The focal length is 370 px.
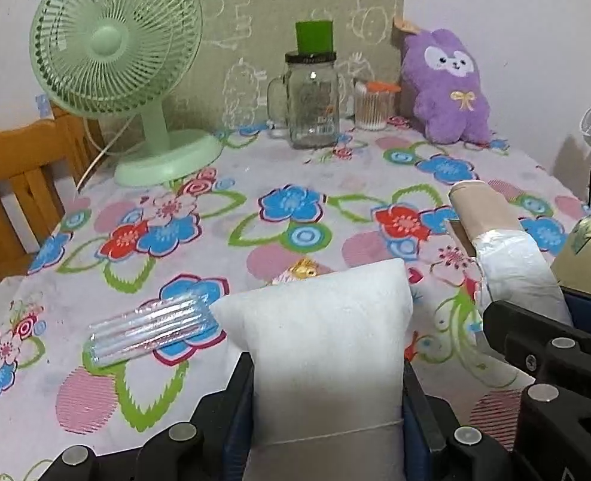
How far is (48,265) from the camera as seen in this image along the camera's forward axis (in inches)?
13.86

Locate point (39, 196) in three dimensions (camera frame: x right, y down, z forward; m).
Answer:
(-0.516, -0.098, 0.608)

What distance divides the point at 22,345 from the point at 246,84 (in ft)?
1.698

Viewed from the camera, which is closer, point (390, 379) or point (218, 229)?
point (390, 379)

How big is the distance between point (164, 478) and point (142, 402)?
186mm

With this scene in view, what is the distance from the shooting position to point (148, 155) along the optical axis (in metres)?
0.512

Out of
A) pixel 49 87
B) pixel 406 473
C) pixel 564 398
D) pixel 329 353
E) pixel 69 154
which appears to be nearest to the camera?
pixel 564 398

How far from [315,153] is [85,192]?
0.350 metres

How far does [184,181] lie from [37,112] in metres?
0.386

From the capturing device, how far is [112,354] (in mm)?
237

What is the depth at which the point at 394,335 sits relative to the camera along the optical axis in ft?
0.329

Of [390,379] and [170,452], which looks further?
[390,379]

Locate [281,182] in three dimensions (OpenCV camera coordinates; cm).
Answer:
(-1.7, -7.0, 44.6)

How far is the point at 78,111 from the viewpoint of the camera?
0.380 metres

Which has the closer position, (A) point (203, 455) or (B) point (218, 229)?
(A) point (203, 455)

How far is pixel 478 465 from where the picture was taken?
5.7 cm

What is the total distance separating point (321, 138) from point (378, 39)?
0.777 ft

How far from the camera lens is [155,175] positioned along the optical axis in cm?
47.8

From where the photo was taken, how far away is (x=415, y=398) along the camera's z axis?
0.282ft

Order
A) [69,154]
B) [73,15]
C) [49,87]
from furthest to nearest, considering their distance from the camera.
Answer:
[69,154] → [49,87] → [73,15]

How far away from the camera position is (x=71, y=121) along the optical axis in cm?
53.2

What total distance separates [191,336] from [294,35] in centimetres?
51.3

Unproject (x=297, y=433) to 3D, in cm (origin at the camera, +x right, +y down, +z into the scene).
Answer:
(0.0, 5.1, 8.8)
